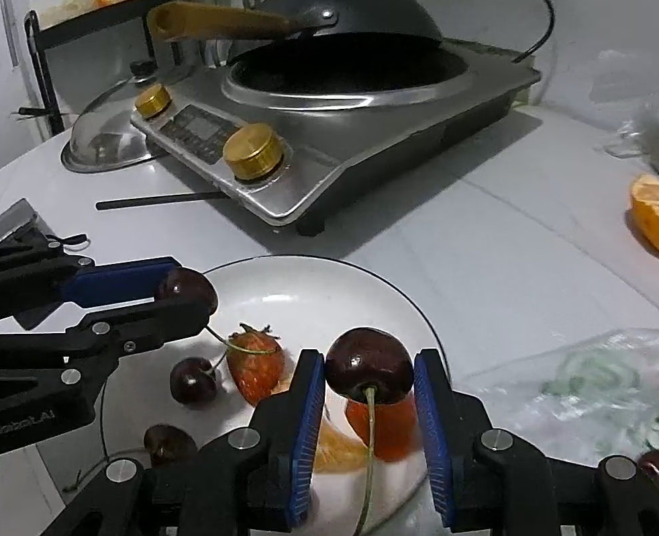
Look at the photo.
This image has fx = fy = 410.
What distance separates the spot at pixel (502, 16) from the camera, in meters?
The distance between the lens and the spot at pixel (502, 16) is 0.488 m.

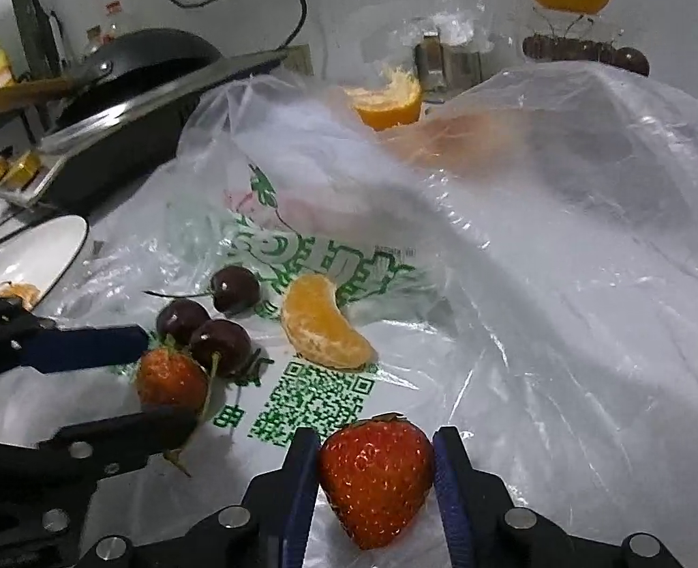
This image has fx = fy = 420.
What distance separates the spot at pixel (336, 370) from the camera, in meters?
The distance between the lens and the spot at pixel (336, 370) is 0.179 m.

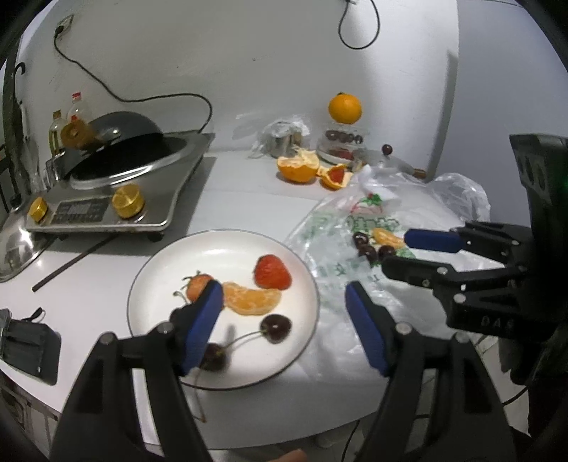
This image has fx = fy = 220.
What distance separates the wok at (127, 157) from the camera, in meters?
The distance between the lens and the wok at (127, 157) is 0.306 m.

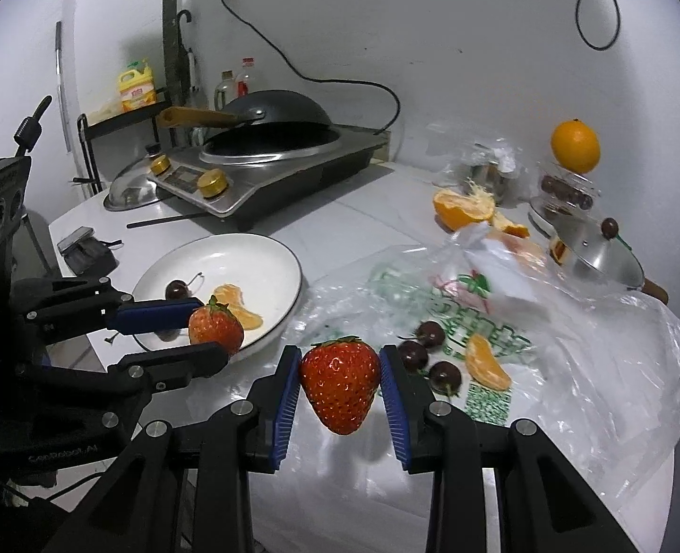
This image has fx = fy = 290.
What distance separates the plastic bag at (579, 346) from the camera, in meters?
The distance between the lens and the plastic bag at (579, 346) is 0.171 m.

